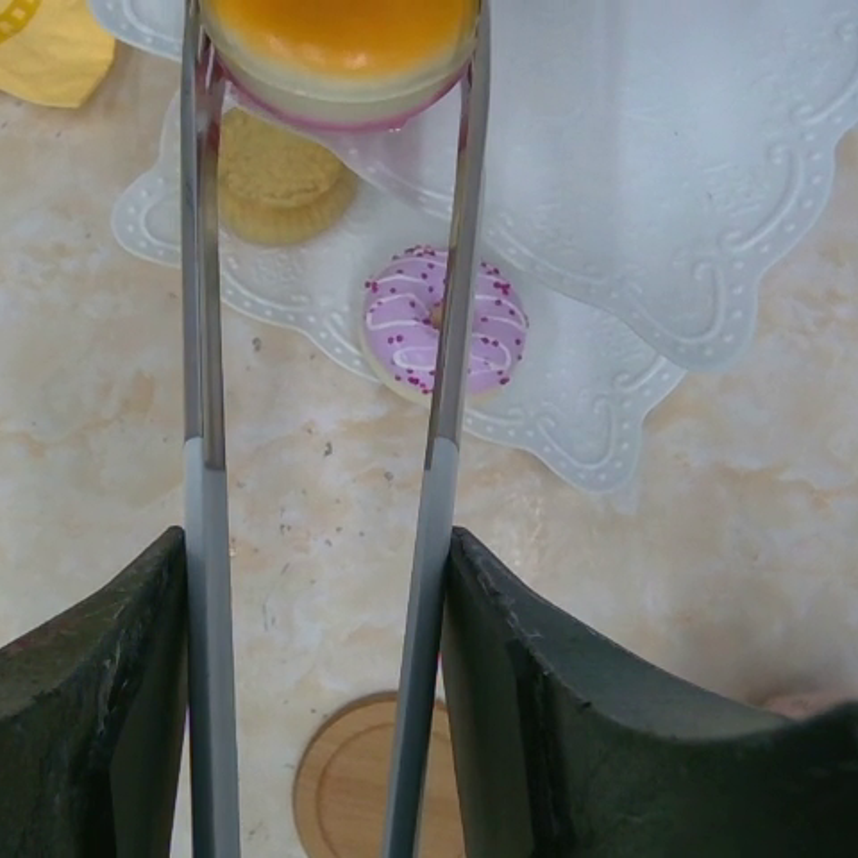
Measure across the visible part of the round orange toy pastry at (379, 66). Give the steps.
Actual size: about 5.0 cm
Edges: (224, 66), (463, 66)
Size in pixels = 463 - 224 = 239 px
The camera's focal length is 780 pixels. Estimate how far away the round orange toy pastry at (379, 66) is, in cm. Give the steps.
Depth = focal length * actual size / size in pixels = 780 * 5.0 / 239 = 16.3 cm
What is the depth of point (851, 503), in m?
0.342
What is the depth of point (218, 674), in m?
0.128
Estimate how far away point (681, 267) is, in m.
0.202
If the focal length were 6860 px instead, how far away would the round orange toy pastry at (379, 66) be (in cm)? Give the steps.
Depth = focal length * actual size / size in pixels = 6860 * 5.0 / 239 = 143.5 cm
